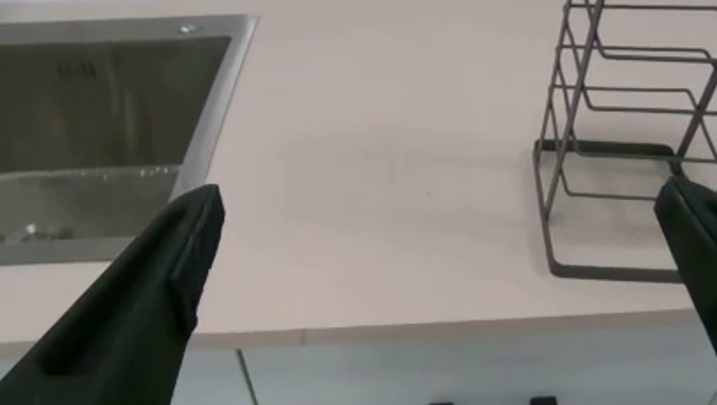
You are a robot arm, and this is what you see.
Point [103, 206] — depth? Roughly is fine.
78 centimetres
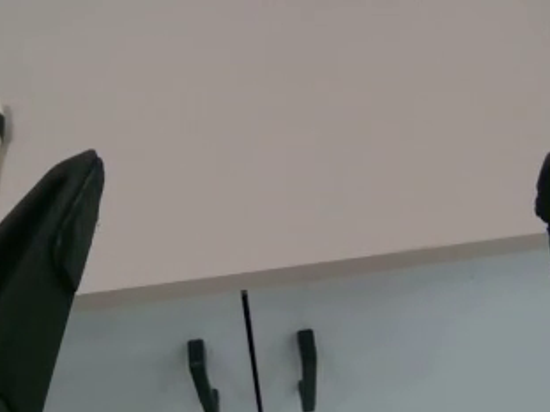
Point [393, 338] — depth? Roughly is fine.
47 centimetres
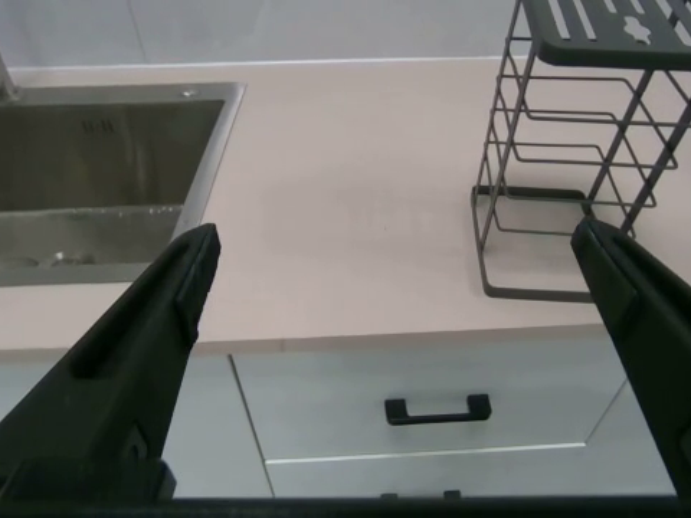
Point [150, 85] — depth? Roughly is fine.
77 centimetres
